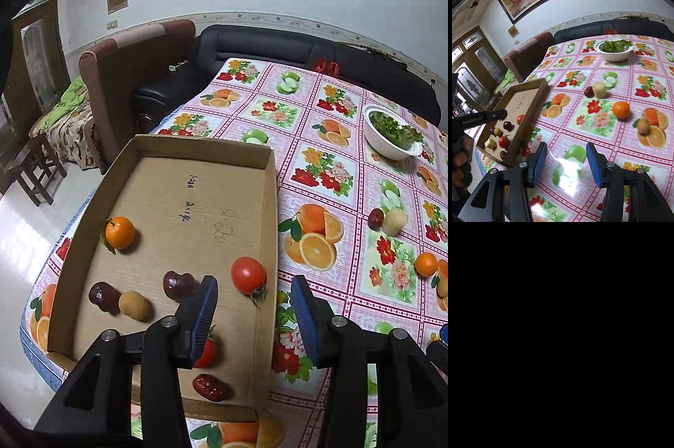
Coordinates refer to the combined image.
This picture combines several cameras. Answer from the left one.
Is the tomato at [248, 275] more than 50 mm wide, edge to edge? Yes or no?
no
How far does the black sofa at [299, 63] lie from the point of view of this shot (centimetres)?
107.5 cm
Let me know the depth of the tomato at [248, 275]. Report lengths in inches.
7.2 in
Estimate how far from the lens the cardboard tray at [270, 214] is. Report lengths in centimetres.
23.1 cm
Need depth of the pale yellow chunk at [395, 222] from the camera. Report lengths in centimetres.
23.9 cm
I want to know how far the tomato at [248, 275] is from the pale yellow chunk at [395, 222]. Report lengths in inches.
8.2 in
